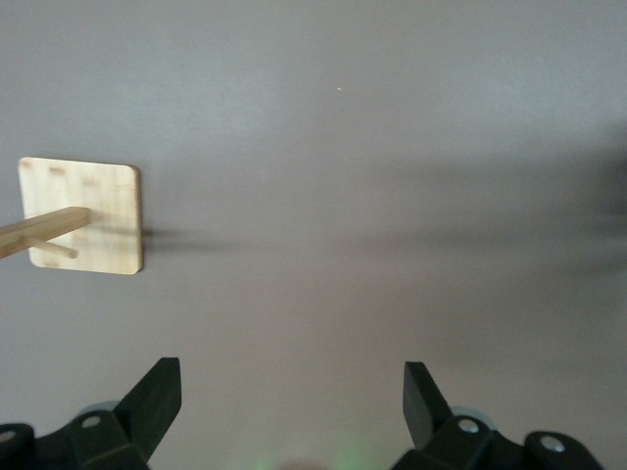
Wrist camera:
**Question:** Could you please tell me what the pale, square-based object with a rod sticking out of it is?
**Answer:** A wooden peg stand

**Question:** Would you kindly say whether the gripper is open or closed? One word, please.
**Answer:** Open

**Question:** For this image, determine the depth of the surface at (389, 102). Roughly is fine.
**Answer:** approx. 501 millimetres

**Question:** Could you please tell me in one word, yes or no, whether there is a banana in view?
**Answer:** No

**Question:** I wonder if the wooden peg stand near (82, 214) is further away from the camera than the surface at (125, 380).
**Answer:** no

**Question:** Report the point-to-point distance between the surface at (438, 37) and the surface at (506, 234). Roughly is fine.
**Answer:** approx. 284 millimetres

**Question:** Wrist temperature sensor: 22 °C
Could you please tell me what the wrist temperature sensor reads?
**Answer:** The wrist temperature sensor reads 22 °C.

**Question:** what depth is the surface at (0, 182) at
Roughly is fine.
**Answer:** approx. 534 millimetres

